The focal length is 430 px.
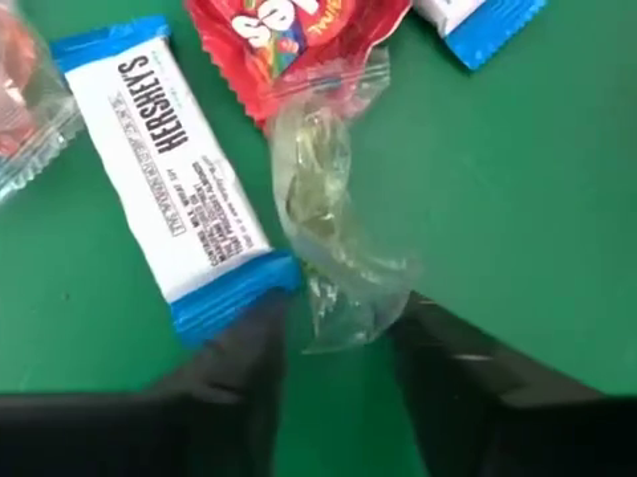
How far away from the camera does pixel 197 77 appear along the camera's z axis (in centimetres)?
12.9

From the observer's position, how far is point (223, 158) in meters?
0.112

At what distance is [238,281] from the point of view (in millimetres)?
105

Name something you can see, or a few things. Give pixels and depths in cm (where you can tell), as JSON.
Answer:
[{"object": "red candy", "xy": [287, 32], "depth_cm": 11.4}, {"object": "clear wrapper", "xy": [331, 252]}]

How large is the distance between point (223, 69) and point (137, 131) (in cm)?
2.9

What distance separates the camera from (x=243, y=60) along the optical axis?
117 mm

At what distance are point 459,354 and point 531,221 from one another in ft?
0.236

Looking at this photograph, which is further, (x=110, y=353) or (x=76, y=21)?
(x=76, y=21)

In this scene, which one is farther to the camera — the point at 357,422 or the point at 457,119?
the point at 457,119

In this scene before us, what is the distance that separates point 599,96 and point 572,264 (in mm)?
56

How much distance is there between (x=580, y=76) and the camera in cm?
14.0

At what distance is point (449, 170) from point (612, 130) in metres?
0.054

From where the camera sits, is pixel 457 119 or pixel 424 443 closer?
pixel 424 443

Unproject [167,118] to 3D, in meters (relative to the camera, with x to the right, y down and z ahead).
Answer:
(-0.040, -0.032, 0.113)

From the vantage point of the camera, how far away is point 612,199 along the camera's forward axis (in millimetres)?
130

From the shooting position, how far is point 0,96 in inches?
4.49

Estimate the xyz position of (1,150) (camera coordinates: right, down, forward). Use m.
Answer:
(-0.089, -0.025, 0.116)

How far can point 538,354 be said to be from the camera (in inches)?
4.64
